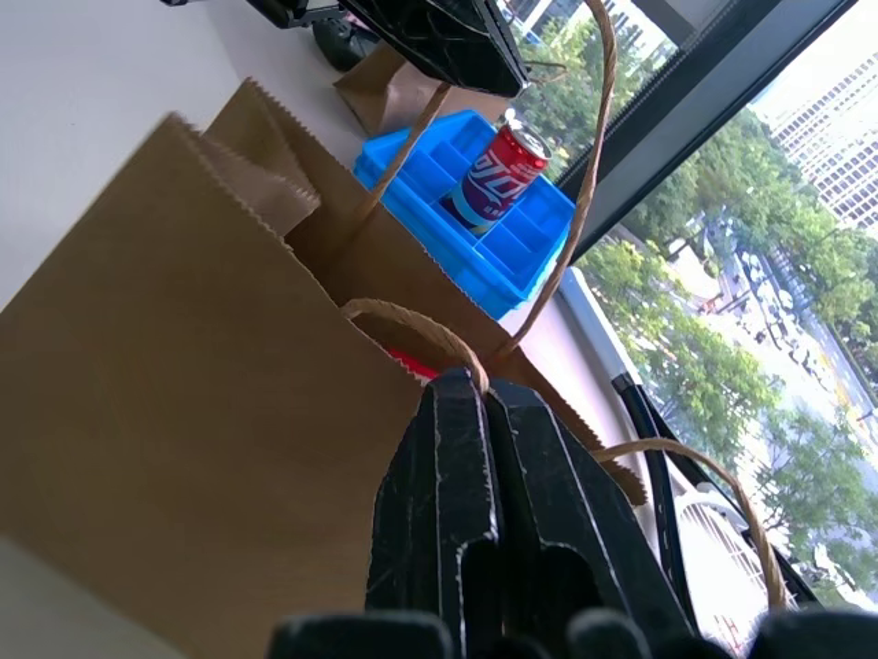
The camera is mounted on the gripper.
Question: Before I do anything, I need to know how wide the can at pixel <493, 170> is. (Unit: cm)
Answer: Maybe 5cm.

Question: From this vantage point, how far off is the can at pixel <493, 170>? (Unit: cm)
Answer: Roughly 48cm.

